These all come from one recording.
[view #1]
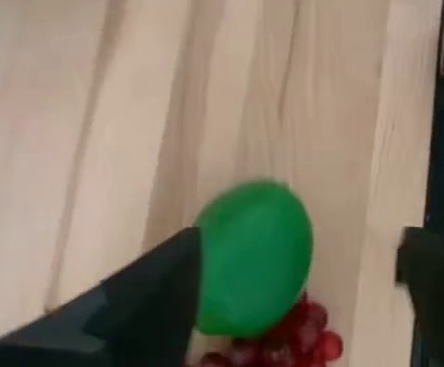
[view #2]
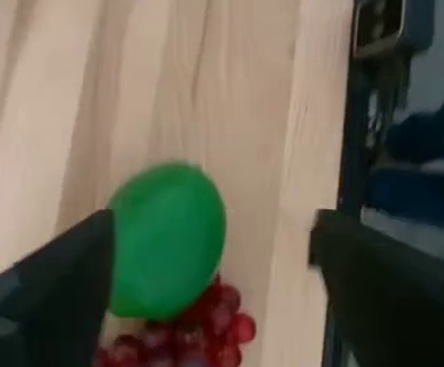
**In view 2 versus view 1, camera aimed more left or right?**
Right

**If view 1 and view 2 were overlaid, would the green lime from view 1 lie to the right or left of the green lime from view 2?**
Right

